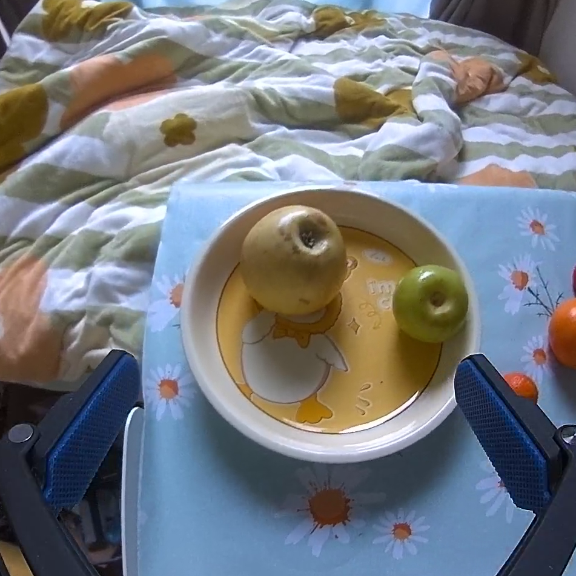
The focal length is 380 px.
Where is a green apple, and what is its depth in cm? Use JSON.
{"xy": [430, 301], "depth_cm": 22.2}
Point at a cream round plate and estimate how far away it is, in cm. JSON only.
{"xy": [333, 384], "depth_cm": 23.4}
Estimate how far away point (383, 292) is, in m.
0.27
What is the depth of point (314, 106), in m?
0.67
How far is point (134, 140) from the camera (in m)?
0.60
